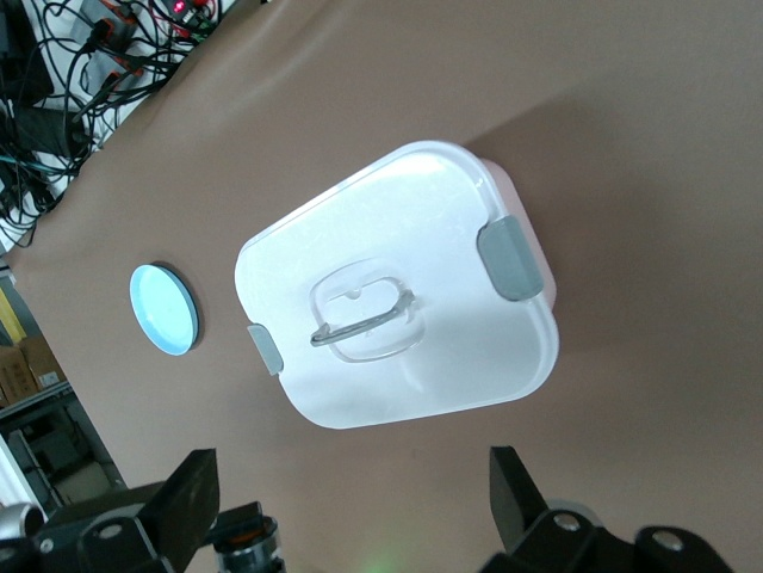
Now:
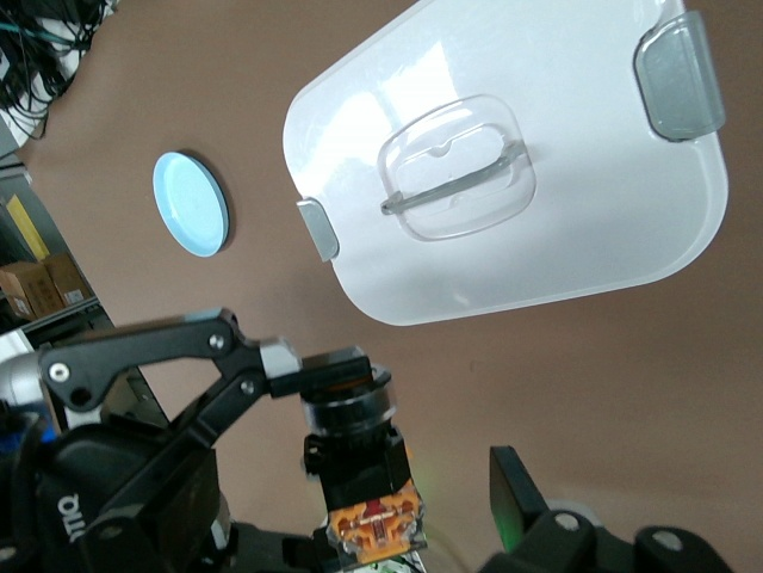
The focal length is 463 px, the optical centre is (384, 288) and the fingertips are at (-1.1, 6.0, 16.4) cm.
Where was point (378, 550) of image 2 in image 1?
out of view
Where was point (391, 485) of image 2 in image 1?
out of view
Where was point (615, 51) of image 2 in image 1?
[464, 238]
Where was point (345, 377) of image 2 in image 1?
[244, 531]
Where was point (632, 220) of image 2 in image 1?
[493, 354]
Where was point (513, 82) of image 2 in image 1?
[400, 251]
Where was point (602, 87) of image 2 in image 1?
[459, 261]
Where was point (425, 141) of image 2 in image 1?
[342, 286]
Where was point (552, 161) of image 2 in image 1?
[433, 308]
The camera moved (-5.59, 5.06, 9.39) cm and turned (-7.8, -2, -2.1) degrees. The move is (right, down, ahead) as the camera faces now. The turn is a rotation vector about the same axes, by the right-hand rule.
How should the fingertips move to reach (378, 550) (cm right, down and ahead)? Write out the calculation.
Same point in image 1: out of view, so can't triangulate
Depth ≈ 16.4 cm
Right of the camera = (x − centre x) × depth ÷ focal length = (378 − 384) × 16.4 ÷ 463 = -0.2 cm
Down from the camera = (y − centre y) × depth ÷ focal length = (550 − 288) × 16.4 ÷ 463 = 9.3 cm
From the fingertips = (right, down, depth) − fingertips = (-0.2, 9.3, 16.4) − (-1.1, 6.0, 16.4) = (0.9, 3.3, 0.0) cm
Between the fingers? no
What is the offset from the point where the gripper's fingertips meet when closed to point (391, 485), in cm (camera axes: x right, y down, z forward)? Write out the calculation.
Same point in image 1: out of view, so can't triangulate
Depth ≈ 15.6 cm
Right of the camera = (x − centre x) × depth ÷ focal length = (391 − 384) × 15.6 ÷ 463 = 0.2 cm
Down from the camera = (y − centre y) × depth ÷ focal length = (485 − 288) × 15.6 ÷ 463 = 6.6 cm
From the fingertips = (right, down, depth) − fingertips = (0.2, 6.6, 15.6) − (-1.1, 6.0, 16.4) = (1.3, 0.6, -0.8) cm
Between the fingers? yes
